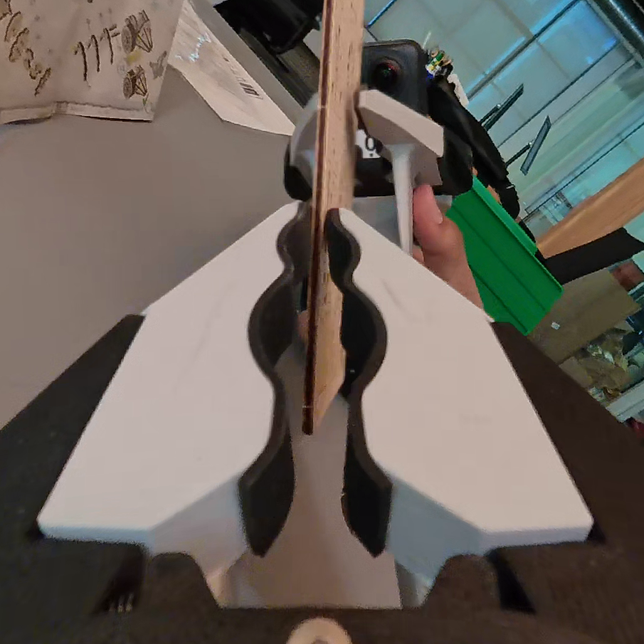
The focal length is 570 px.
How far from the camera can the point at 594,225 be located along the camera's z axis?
276.6 cm

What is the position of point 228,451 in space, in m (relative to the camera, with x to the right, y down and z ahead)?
(-0.012, 0.016, 0.075)

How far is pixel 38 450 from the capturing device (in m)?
0.076

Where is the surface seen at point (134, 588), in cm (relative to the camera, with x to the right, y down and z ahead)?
(-2.0, 2.7, 6.4)

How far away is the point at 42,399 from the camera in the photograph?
3.23 inches

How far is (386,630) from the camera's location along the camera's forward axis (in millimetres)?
55

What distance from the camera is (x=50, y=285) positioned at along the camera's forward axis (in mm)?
190

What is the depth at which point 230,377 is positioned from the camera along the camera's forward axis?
0.085m

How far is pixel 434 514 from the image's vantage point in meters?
0.069

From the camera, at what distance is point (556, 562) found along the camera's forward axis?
0.210 feet

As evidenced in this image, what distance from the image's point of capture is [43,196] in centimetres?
21.5

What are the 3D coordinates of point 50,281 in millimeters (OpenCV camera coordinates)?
(-90, -15, 191)
